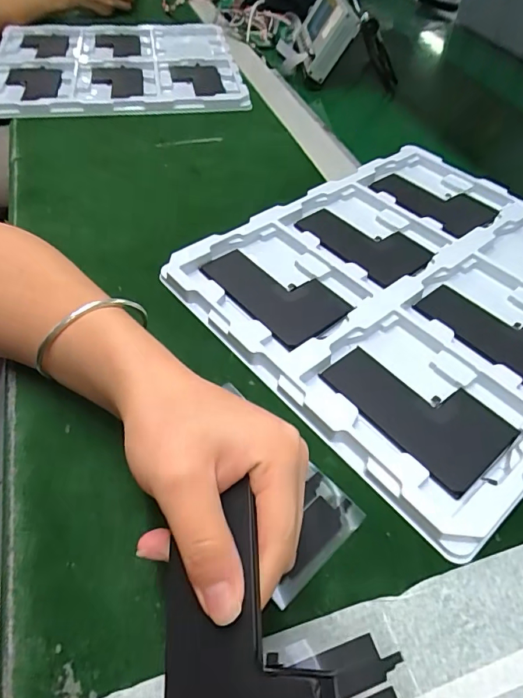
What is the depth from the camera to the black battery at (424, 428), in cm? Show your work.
Opposite edges: (355, 348), (488, 467)
Physical size across the view ≈ 11.3 cm
Apparent size = √((488 - 355)² + (467 - 348)²) = 178 px
Focal length ≈ 450 px
Depth = focal length × physical size / apparent size = 450 × 11.3 / 178 = 28.6 cm
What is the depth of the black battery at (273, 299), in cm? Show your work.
Opposite edges: (231, 251), (322, 333)
Physical size across the view ≈ 9.3 cm
Apparent size = √((322 - 231)² + (333 - 251)²) = 122 px
Depth = focal length × physical size / apparent size = 450 × 9.3 / 122 = 34.3 cm
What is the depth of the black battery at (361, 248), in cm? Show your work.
Opposite edges: (318, 211), (413, 274)
Physical size across the view ≈ 9.8 cm
Apparent size = √((413 - 318)² + (274 - 211)²) = 114 px
Depth = focal length × physical size / apparent size = 450 × 9.8 / 114 = 38.7 cm
